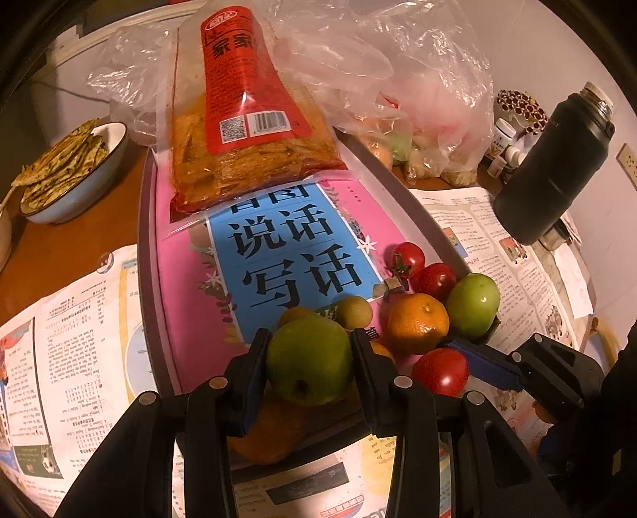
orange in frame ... yes
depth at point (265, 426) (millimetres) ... 94
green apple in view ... yes
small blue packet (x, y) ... no small blue packet visible
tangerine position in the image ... (418, 323)
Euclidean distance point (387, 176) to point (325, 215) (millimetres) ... 81
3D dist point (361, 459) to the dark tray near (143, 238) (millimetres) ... 218
